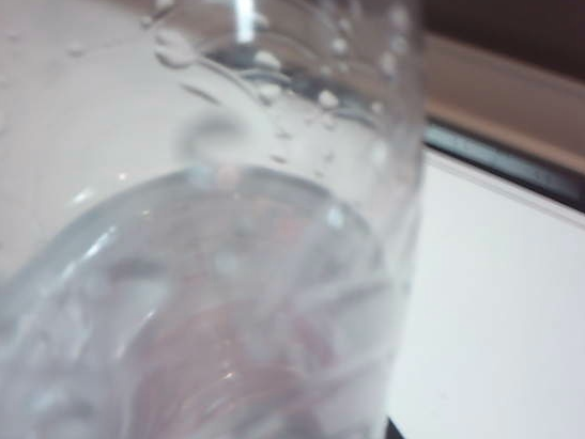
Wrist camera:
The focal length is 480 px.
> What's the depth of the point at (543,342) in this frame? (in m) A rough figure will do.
0.26 meters from the camera.
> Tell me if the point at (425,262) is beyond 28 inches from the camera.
No
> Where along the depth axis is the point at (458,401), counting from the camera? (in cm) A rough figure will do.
About 23 centimeters from the camera.
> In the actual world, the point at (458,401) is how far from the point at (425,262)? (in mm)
About 89 millimeters.
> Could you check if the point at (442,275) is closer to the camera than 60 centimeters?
Yes
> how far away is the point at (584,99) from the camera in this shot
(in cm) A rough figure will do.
About 39 centimeters.
